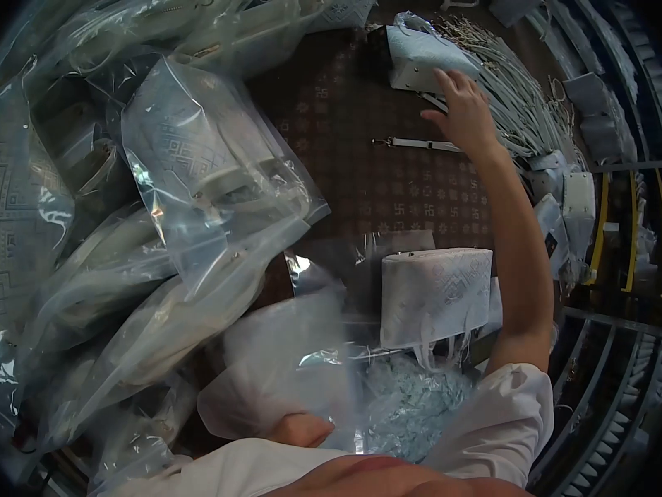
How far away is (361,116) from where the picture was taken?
39.7 cm

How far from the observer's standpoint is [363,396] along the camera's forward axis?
385mm

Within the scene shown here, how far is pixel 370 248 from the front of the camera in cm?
39.7

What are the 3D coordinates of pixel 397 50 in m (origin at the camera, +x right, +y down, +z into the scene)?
(0.116, -0.341, 0.328)

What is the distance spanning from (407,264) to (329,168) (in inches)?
7.44

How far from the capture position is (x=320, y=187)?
38.7 centimetres

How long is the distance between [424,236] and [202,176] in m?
0.370

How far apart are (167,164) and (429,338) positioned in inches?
15.41

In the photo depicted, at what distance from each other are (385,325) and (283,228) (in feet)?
0.805

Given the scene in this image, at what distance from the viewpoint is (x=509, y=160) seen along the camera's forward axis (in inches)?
9.39

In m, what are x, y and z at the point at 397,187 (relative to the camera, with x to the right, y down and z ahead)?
(0.115, -0.105, 0.419)

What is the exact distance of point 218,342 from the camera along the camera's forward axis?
13.19 inches

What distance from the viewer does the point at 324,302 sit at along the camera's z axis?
344 millimetres

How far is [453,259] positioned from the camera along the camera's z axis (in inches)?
13.25

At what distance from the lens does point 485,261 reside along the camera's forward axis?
1.145 feet

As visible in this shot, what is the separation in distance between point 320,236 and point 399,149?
0.686 feet

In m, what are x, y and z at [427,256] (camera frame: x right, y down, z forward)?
(0.134, 0.011, 0.337)
